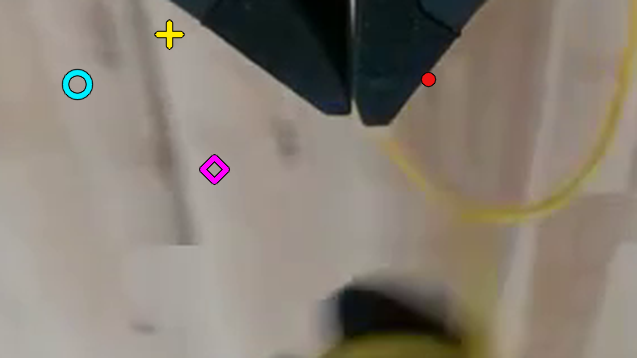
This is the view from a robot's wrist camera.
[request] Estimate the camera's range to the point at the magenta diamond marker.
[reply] 14 inches.
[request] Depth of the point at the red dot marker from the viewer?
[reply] 13 inches.
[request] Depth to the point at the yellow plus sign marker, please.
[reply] 13 inches.
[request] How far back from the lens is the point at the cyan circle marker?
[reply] 13 inches.
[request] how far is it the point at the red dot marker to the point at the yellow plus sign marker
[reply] 4 inches.
